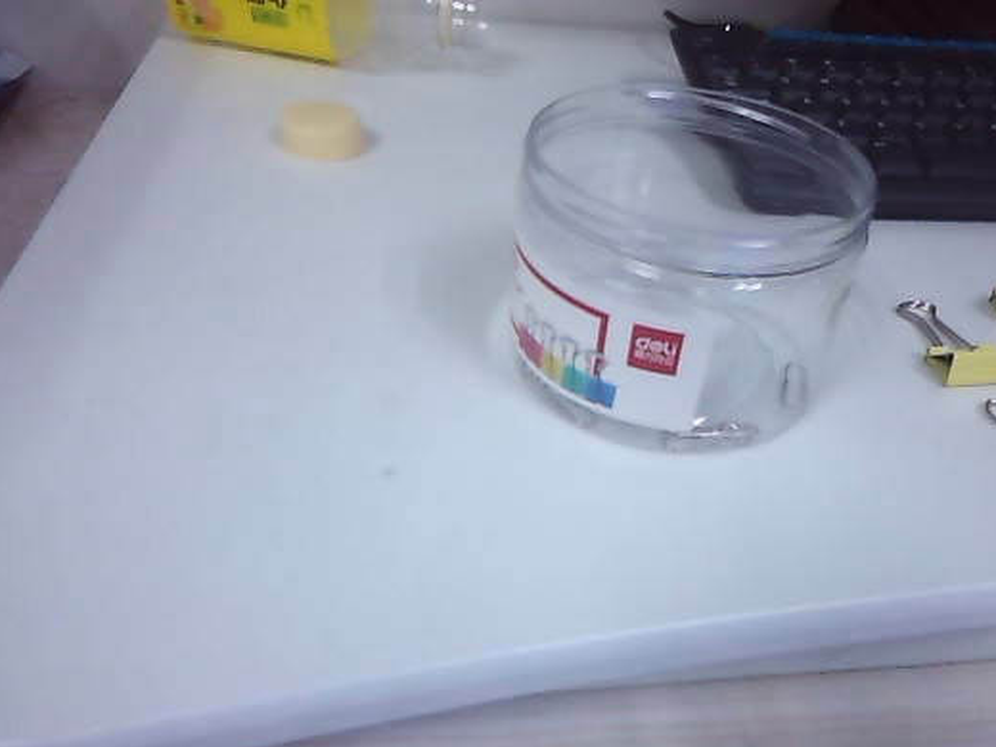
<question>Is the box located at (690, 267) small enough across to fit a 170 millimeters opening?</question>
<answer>Yes.</answer>
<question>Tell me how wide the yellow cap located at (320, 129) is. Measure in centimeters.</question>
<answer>3.3 centimeters.</answer>
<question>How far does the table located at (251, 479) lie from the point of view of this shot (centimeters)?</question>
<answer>22.1 centimeters.</answer>
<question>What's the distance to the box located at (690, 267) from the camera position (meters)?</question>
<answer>0.212 meters.</answer>
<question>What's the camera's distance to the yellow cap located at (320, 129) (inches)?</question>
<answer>14.0 inches.</answer>
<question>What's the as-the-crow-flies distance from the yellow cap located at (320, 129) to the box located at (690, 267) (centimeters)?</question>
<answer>21.5 centimeters.</answer>
